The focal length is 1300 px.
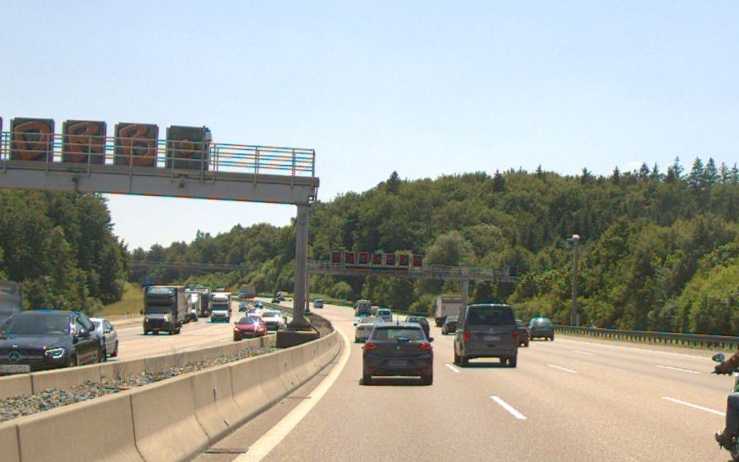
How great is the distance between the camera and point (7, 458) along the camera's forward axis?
26.9 ft

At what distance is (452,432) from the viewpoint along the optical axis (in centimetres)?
1741

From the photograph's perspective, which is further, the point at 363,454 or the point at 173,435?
the point at 363,454

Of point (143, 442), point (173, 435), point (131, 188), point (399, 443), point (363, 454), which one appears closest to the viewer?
point (143, 442)

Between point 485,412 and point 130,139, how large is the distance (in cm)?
3027

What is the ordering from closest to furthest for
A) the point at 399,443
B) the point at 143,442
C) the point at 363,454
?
1. the point at 143,442
2. the point at 363,454
3. the point at 399,443

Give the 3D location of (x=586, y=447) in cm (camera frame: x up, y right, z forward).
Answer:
(-251, 264, 1558)

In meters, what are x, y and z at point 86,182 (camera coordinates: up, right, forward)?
(1.66, -10.27, 47.93)

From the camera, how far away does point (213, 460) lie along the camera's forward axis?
1400 cm

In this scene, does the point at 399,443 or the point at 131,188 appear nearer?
the point at 399,443

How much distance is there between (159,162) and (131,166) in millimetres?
1013

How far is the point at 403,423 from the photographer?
19.0 meters

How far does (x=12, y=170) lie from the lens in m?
48.0

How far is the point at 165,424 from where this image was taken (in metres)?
13.5

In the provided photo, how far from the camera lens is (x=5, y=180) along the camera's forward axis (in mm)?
47920

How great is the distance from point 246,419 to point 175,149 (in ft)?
98.9

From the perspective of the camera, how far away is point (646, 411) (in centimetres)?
2173

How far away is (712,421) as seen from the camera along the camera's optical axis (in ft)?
63.9

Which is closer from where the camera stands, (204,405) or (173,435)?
(173,435)

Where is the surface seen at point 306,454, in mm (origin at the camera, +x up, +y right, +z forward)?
(-2421, -723, 14651)

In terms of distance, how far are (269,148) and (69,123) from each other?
299 inches

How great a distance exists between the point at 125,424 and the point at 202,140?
37917 millimetres

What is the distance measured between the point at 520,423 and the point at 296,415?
370 centimetres
